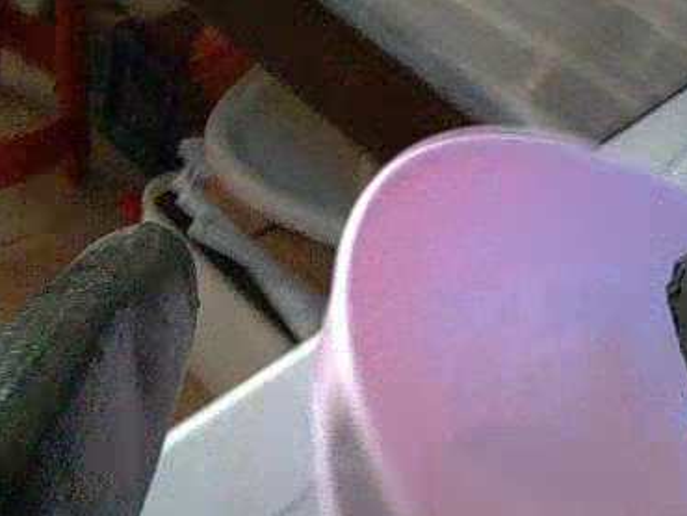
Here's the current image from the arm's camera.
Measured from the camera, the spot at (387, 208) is 5.4 in away.
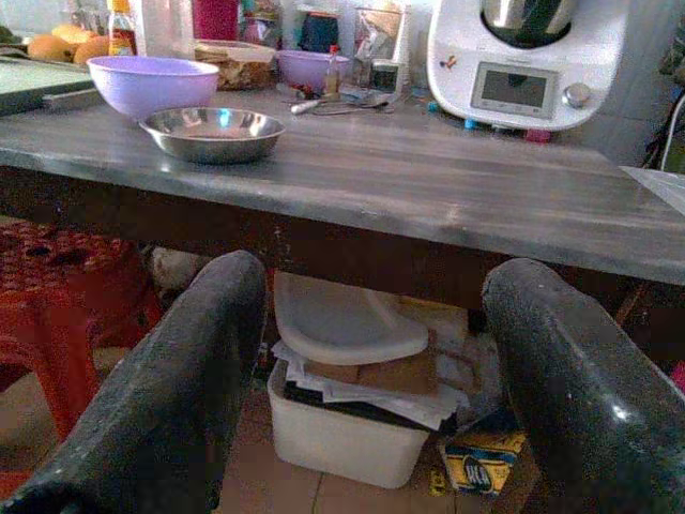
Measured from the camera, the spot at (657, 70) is 32.1 in away.
